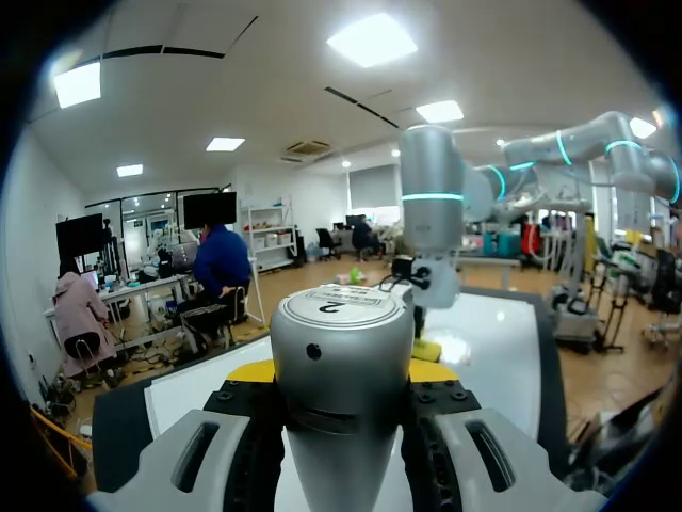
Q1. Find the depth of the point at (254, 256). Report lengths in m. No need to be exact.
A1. About 4.7 meters.

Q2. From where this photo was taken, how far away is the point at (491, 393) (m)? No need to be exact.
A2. About 0.3 meters.

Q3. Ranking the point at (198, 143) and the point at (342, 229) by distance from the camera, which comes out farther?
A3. The point at (342, 229).

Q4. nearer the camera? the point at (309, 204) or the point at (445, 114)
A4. The point at (445, 114).

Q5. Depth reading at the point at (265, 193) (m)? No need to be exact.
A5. About 4.9 meters.

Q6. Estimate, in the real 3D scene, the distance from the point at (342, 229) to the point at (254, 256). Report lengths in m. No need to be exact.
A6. About 2.4 meters.

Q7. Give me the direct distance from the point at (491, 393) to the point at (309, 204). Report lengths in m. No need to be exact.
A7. About 5.8 meters.

